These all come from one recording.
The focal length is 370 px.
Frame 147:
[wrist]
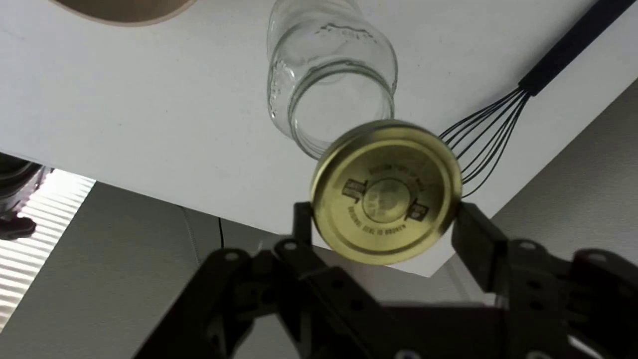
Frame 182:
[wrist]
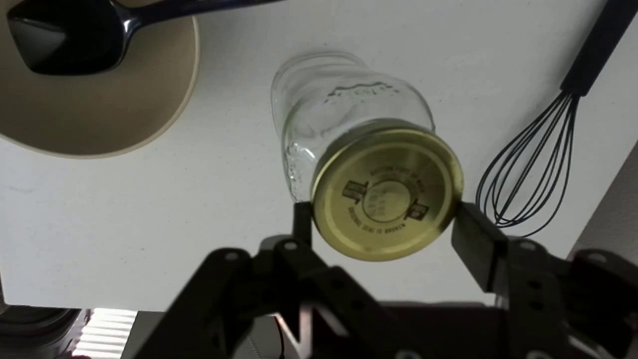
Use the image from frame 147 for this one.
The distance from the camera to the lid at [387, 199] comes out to 164 mm.
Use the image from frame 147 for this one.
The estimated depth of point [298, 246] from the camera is 121 mm.
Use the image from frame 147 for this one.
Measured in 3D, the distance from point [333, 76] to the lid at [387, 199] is 77 mm.
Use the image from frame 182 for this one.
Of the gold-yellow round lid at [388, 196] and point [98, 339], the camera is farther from point [98, 339].
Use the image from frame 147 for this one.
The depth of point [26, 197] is 749 mm.
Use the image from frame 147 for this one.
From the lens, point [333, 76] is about 198 mm away.
